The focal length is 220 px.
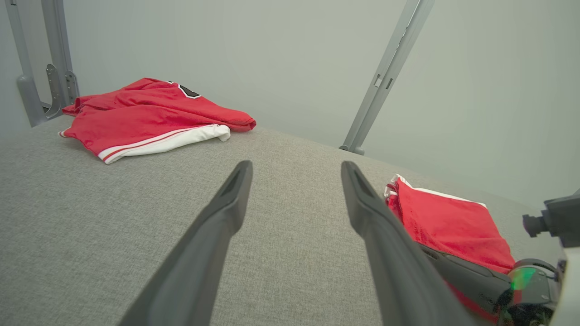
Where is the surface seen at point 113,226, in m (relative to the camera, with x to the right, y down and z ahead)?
(-0.162, 0.065, 0.198)

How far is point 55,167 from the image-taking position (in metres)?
0.233

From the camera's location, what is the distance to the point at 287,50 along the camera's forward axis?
2.180 feet

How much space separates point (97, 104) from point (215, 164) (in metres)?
0.195

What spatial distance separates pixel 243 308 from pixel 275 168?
7.45 inches

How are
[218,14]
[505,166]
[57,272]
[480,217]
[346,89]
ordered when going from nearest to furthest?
[57,272] → [480,217] → [218,14] → [346,89] → [505,166]

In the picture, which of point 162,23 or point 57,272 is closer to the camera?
point 57,272

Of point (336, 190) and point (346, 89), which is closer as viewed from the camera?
point (336, 190)

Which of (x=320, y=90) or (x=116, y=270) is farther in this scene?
(x=320, y=90)

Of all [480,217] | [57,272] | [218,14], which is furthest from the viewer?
[218,14]

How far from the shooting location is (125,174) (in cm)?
24.9

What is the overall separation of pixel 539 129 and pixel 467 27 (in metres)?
0.488

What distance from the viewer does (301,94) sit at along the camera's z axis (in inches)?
28.75

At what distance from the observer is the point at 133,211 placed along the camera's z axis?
21.5cm

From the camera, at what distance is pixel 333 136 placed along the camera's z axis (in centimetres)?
80.1

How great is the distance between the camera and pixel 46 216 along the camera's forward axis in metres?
0.188

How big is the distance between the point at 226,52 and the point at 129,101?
0.420 metres

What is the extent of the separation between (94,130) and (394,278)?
0.350 metres

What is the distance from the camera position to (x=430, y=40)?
0.634 m

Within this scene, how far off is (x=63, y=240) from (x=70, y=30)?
82.2 centimetres

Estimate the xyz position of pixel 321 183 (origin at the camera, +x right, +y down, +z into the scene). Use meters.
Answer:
(0.048, 0.041, 0.333)

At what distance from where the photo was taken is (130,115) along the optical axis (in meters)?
0.302

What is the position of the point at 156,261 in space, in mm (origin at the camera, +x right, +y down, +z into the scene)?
(-113, 89, 185)
